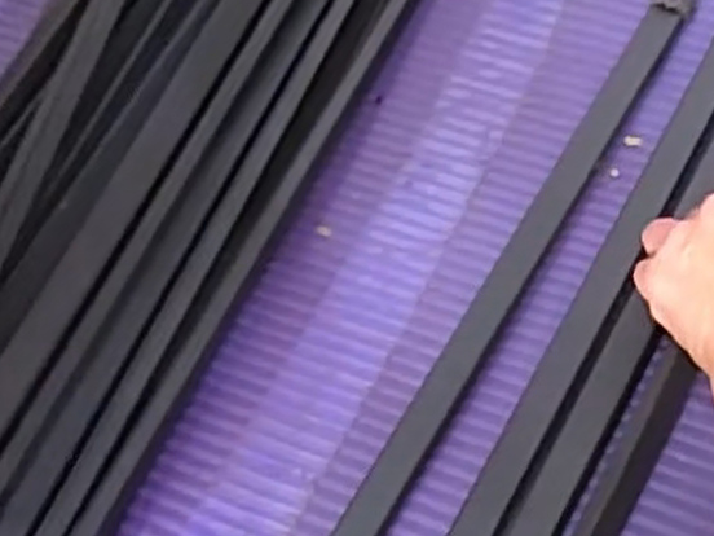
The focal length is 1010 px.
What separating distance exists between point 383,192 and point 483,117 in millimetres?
76

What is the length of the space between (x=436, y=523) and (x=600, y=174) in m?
0.220

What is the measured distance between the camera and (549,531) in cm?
46.3

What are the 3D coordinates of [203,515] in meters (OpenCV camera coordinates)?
(-0.072, 0.122, 0.499)

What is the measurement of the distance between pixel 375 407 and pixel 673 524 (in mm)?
160

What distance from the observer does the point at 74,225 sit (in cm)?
54.6

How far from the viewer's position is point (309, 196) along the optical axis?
597 millimetres

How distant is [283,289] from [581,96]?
20.9 cm

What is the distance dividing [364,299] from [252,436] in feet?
0.316

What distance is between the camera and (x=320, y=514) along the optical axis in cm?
49.3

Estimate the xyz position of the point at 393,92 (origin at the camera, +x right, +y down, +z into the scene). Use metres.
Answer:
(0.026, -0.105, 0.621)

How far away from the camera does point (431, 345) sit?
1.750 ft

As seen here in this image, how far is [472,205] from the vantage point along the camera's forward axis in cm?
57.3

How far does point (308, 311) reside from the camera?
1.824 ft

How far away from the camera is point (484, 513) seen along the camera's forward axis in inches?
18.47

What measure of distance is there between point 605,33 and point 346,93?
0.530 ft

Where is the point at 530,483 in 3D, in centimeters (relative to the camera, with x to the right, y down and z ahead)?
(8.5, 10.4, 47.3)

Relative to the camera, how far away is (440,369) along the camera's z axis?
50.6cm
